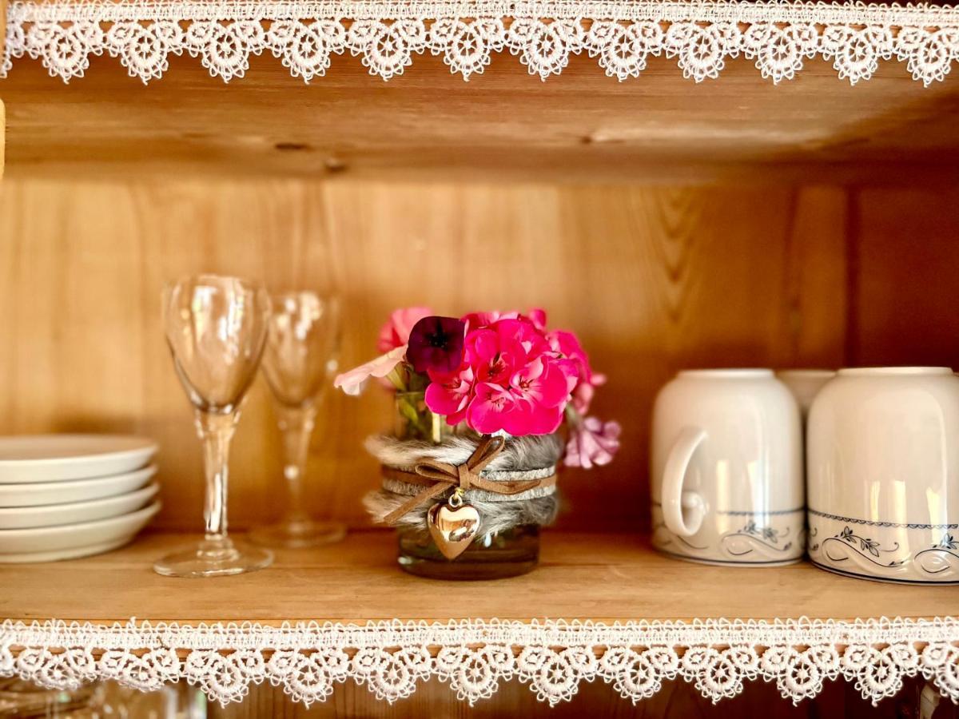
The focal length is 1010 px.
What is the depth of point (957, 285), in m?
0.570
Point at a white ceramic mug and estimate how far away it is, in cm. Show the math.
Location: (728, 469)
Endpoints: (718, 369), (738, 562)
Apparent size = sqrt((738 - 718)^2 + (562 - 369)^2) = 194 px
Physical size: about 9.9 cm
Depth = focal length * physical size / apparent size = 1010 * 9.9 / 194 = 51.5 cm
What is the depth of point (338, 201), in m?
0.623
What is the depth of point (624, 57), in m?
0.455
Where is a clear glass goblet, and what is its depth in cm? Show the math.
Location: (216, 398)
Endpoints: (214, 574), (216, 277)
Apparent size = sqrt((216 - 214)^2 + (574 - 277)^2) = 297 px
Physical size: about 15.3 cm
Depth = focal length * physical size / apparent size = 1010 * 15.3 / 297 = 52.0 cm
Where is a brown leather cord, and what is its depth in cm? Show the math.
Location: (455, 478)
Endpoints: (384, 474), (551, 478)
Apparent size = sqrt((551 - 384)^2 + (478 - 474)^2) = 167 px
Physical size: about 7.9 cm
Depth = focal length * physical size / apparent size = 1010 * 7.9 / 167 = 47.8 cm
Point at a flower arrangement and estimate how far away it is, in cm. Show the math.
Location: (495, 375)
Endpoints: (380, 339), (618, 426)
Apparent size = sqrt((618 - 380)^2 + (426 - 339)^2) = 253 px
Physical size: about 11.8 cm
Depth = focal length * physical size / apparent size = 1010 * 11.8 / 253 = 47.1 cm
